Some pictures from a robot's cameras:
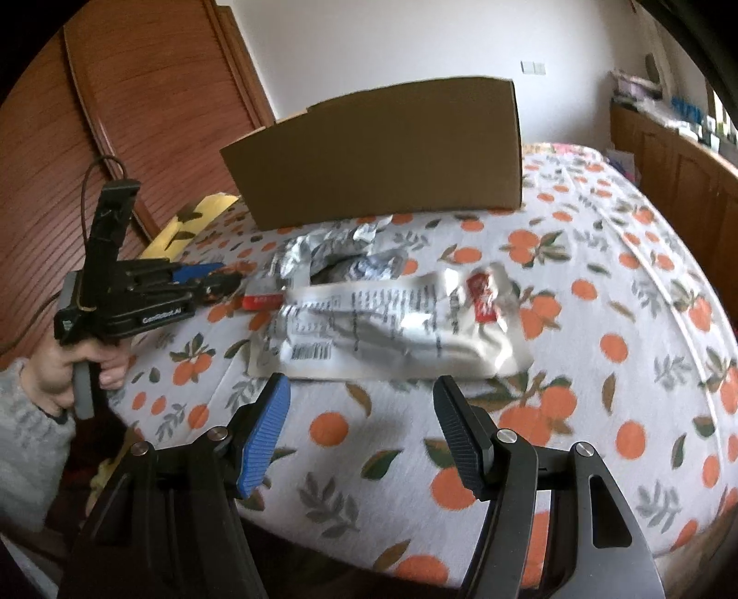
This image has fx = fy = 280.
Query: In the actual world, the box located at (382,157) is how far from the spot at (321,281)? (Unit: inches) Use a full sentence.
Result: A straight line from the box located at (382,157) to the spot at (321,281) would be 5.0 inches long.
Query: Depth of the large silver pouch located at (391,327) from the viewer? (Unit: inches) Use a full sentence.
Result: The distance from the camera to the large silver pouch located at (391,327) is 5.9 inches.
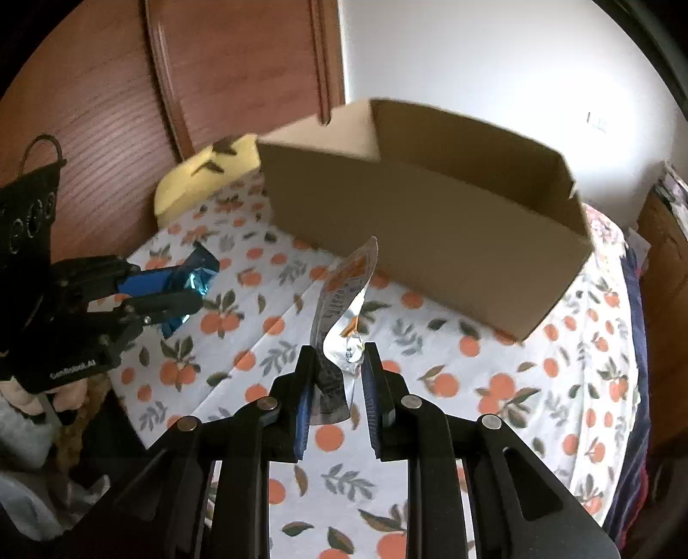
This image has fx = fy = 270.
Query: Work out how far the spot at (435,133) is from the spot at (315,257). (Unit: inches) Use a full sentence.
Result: The straight-line distance between the spot at (435,133) and the spot at (315,257) is 10.2 inches.
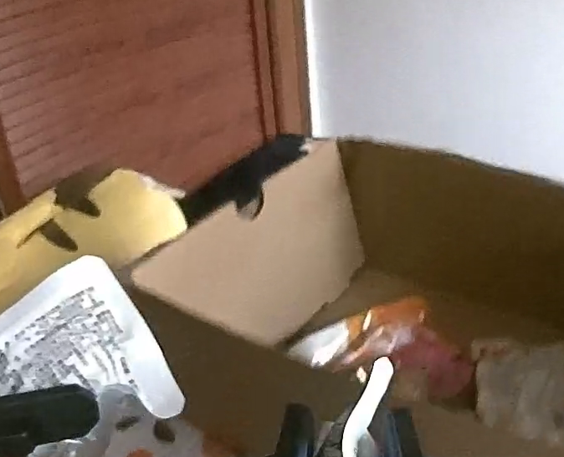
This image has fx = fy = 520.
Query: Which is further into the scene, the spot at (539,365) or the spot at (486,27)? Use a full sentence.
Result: Seen from the camera, of the spot at (539,365) and the spot at (486,27) the further one is the spot at (486,27).
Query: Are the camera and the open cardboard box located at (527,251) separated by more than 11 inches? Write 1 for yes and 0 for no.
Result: 1
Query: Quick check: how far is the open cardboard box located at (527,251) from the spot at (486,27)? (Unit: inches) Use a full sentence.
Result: As the crow flies, the open cardboard box located at (527,251) to the spot at (486,27) is 67.1 inches.
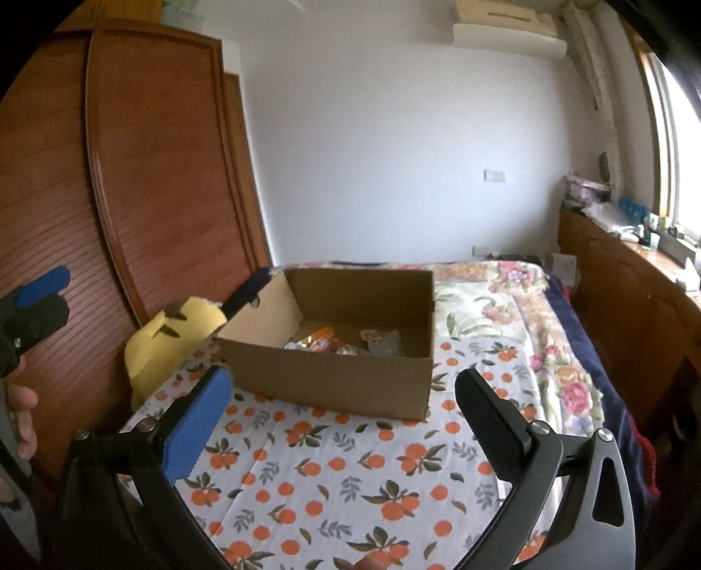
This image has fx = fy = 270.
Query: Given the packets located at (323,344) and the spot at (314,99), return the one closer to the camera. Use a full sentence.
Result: Looking at the packets located at (323,344) and the spot at (314,99), the camera sits closer to the packets located at (323,344).
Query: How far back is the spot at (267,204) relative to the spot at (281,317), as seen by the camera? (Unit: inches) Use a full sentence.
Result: From the viewpoint, the spot at (267,204) is farther than the spot at (281,317) by approximately 69.2 inches.
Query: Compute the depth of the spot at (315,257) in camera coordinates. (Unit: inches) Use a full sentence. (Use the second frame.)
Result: The distance between the lens and the spot at (315,257) is 11.3 inches.
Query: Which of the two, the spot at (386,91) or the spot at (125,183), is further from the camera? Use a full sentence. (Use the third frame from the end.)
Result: Of the spot at (386,91) and the spot at (125,183), the one sitting further away is the spot at (386,91).
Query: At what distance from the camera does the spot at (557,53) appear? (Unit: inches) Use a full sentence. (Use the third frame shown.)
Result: The camera's distance to the spot at (557,53) comes out to 64.3 inches.
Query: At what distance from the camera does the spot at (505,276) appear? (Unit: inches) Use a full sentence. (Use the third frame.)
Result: The camera's distance to the spot at (505,276) comes out to 15.3 inches.
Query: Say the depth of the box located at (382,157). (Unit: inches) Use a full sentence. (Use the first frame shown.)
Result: The scene depth at the box located at (382,157) is 9.1 inches.
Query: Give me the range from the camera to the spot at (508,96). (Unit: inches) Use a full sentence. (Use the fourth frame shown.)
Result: From where the picture was taken, the spot at (508,96) is about 50.7 inches away.
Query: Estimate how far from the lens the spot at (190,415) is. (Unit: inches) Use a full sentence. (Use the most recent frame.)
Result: The spot at (190,415) appears at a camera distance of 2.8 inches.
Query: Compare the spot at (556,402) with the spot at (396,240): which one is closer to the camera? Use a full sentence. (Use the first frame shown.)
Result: When the spot at (556,402) and the spot at (396,240) are compared by distance to the camera, the closer is the spot at (556,402).
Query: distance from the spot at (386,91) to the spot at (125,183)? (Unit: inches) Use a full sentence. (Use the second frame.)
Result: Taking depth into account, the spot at (386,91) and the spot at (125,183) are 75.2 inches apart.
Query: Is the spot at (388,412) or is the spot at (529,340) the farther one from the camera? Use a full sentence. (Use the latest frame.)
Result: Of the spot at (388,412) and the spot at (529,340), the more distant from the viewpoint is the spot at (529,340).
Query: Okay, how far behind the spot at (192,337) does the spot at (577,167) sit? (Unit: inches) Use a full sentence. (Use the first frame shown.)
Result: Taking the spot at (192,337) as the reference, the spot at (577,167) is farther away by 1.8 inches.
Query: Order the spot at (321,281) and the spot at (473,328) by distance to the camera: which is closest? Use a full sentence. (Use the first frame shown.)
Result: Of the spot at (473,328) and the spot at (321,281), the one nearer the lens is the spot at (473,328).
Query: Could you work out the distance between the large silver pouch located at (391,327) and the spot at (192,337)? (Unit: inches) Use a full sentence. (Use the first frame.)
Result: The vector from the large silver pouch located at (391,327) to the spot at (192,337) has a length of 7.3 inches.
